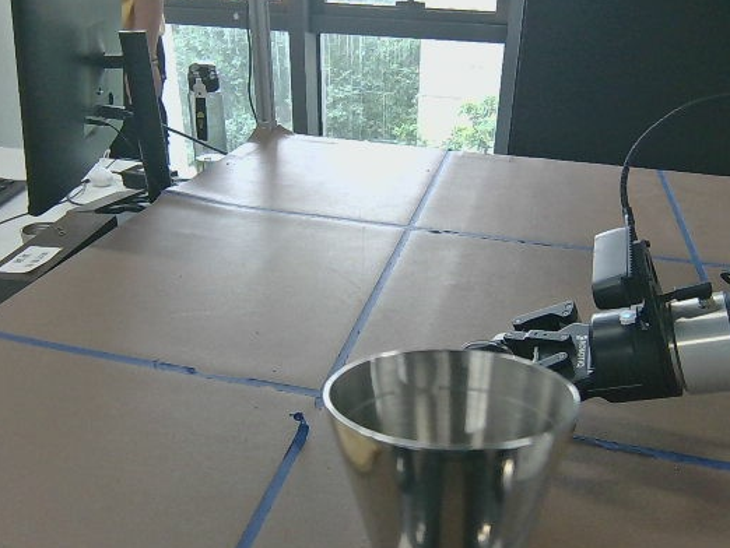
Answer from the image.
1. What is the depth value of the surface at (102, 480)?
518 millimetres.
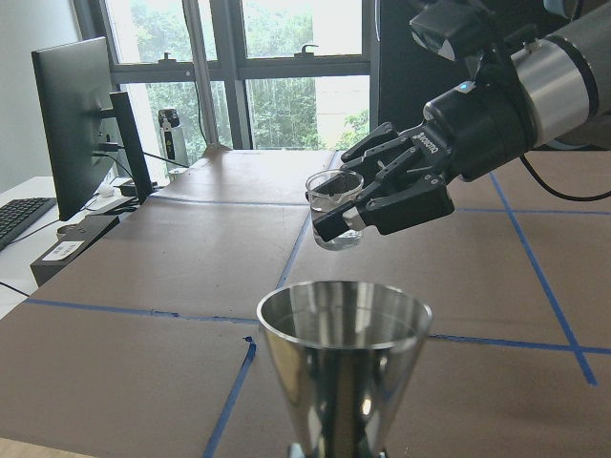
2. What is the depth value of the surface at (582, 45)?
300 millimetres.
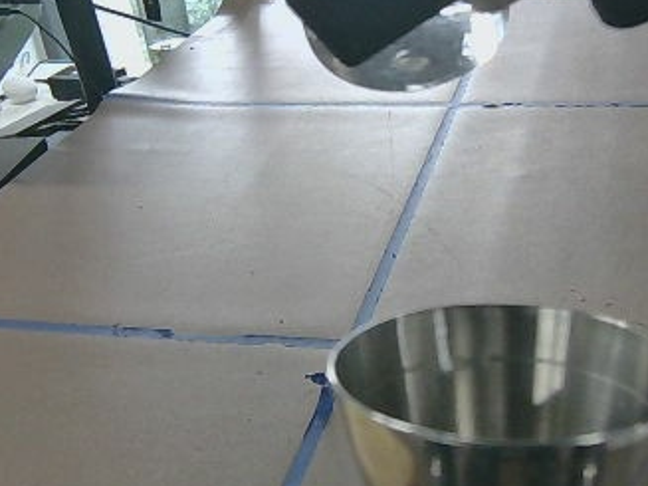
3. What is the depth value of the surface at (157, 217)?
820 millimetres.
